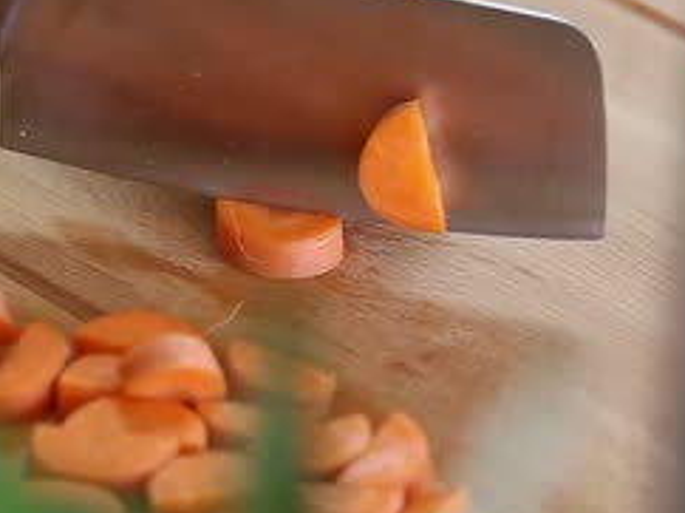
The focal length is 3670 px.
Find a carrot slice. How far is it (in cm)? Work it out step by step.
Location: (100, 452)
Opposite edges: (32, 446), (174, 457)
Span in pixels = √((174 - 32)² + (457 - 446)²) = 142 px
True span ≈ 3.9 cm
Depth = focal length × true span / span in pixels = 3670 × 3.9 / 142 = 100.8 cm
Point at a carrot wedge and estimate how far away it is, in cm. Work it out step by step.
Location: (403, 171)
Opposite edges: (392, 111), (414, 228)
Span in pixels = √((414 - 392)² + (228 - 111)²) = 119 px
True span ≈ 3.5 cm
Depth = focal length × true span / span in pixels = 3670 × 3.5 / 119 = 107.9 cm
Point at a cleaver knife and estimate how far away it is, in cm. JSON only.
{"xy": [253, 66], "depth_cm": 110.1}
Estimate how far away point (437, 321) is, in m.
1.094
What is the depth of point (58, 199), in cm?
113.6
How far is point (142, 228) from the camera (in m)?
1.127
